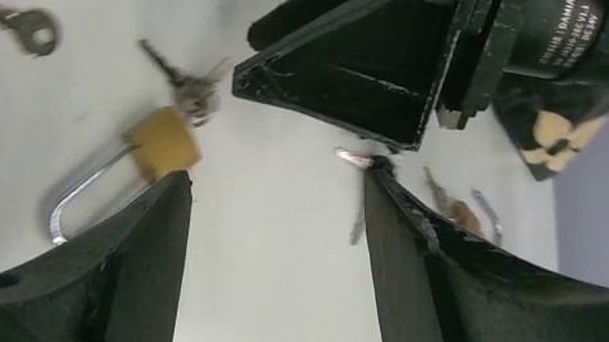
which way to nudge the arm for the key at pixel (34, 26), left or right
left
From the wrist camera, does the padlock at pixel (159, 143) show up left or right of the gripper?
left
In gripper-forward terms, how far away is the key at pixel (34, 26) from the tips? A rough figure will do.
72mm
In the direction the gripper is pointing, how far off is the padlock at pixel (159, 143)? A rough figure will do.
50mm
